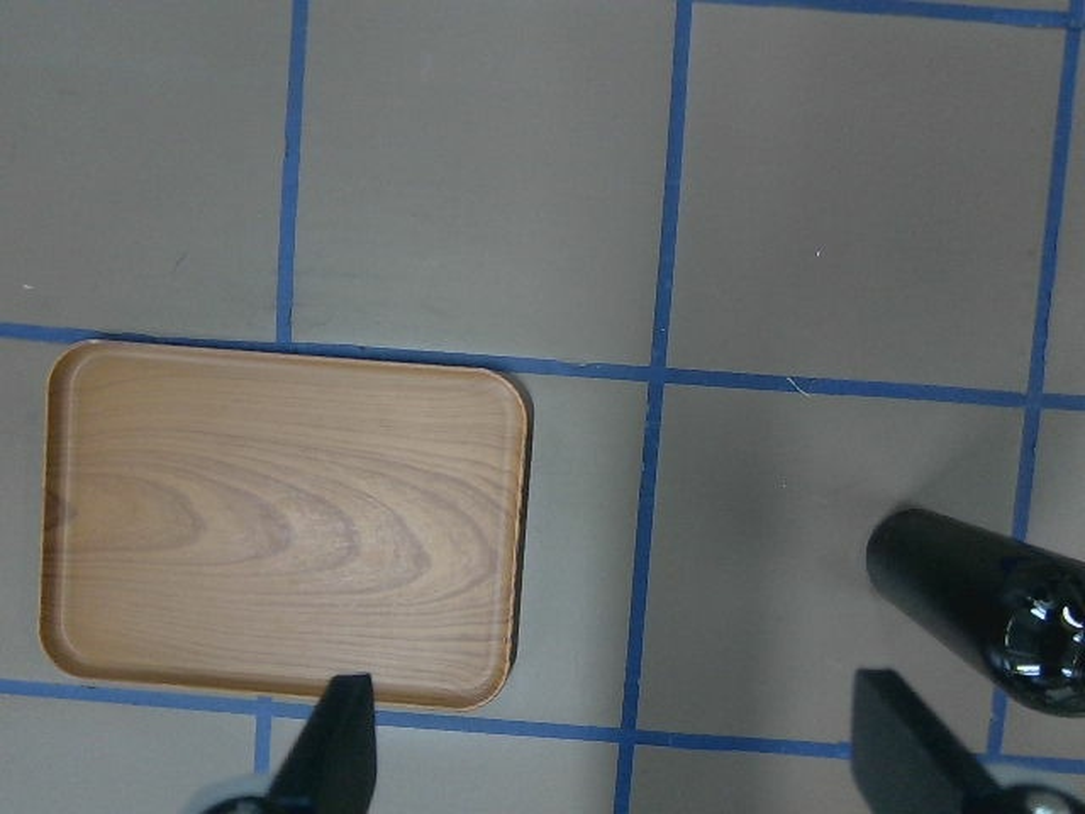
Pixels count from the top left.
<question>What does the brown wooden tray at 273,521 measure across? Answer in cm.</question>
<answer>Around 31 cm, I'd say.</answer>
